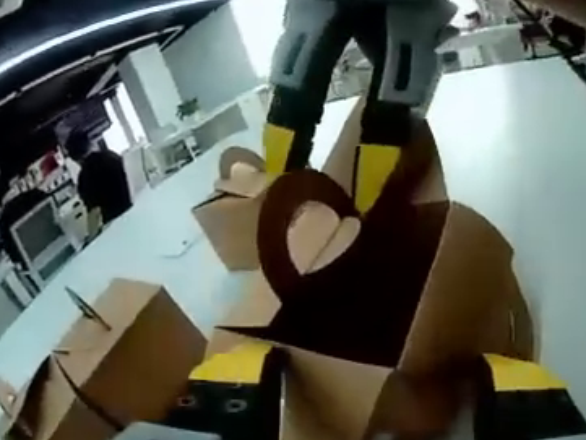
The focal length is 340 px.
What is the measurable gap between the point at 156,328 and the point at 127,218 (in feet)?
2.727

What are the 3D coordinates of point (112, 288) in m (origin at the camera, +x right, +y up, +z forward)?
(-0.157, -0.059, 0.262)

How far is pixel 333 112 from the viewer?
89.0 centimetres

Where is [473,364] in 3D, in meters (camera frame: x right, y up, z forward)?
(0.066, -0.057, 0.110)

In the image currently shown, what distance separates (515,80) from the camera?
53.7 cm

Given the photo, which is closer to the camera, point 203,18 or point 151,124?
point 203,18

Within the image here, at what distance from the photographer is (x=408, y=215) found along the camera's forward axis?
0.533 ft

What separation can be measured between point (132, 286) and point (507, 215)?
0.312 m

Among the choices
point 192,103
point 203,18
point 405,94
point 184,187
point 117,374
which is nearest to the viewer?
point 405,94

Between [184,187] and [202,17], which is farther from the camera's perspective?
[202,17]

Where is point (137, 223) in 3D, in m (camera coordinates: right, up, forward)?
(-0.408, -0.013, 0.825)

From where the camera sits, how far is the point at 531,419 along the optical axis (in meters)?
0.058

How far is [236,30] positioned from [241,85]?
3.007 feet

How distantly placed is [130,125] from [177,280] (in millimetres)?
6271

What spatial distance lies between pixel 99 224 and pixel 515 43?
3.330m

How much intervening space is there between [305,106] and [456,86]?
63.1 cm

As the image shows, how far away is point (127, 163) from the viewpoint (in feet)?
6.970

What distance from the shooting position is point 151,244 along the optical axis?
2.007 feet

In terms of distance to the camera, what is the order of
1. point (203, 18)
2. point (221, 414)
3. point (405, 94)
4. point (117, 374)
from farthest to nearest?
point (203, 18)
point (117, 374)
point (405, 94)
point (221, 414)

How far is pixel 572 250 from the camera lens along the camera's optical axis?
0.587 ft

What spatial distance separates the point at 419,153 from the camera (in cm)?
16.8

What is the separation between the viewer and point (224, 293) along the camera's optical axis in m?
0.351

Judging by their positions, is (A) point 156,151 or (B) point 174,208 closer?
(B) point 174,208
